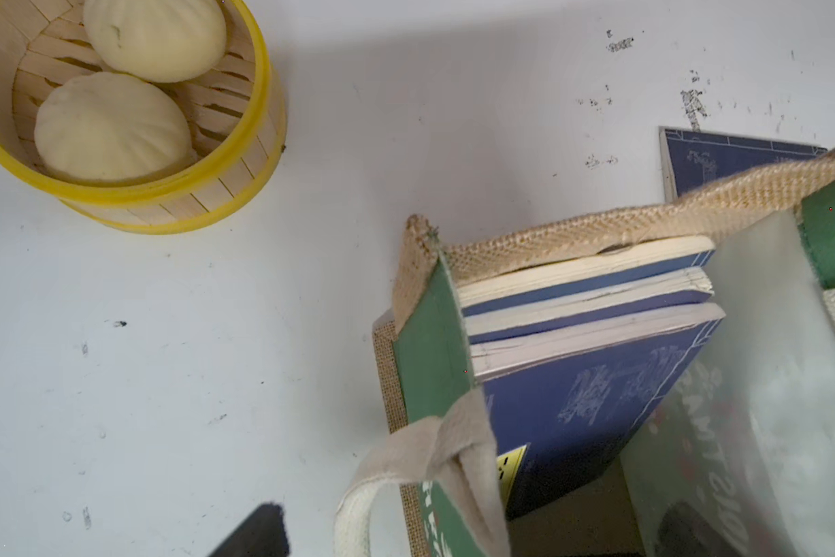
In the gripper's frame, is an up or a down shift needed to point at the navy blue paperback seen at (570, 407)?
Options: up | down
down
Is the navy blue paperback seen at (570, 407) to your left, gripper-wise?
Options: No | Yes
No
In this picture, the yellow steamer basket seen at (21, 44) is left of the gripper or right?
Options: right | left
left
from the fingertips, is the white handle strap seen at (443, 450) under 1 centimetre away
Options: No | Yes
No
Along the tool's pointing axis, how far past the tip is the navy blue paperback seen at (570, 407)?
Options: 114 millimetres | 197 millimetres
114 millimetres
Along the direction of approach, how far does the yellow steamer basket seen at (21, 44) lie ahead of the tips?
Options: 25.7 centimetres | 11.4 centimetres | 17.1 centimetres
25.7 centimetres
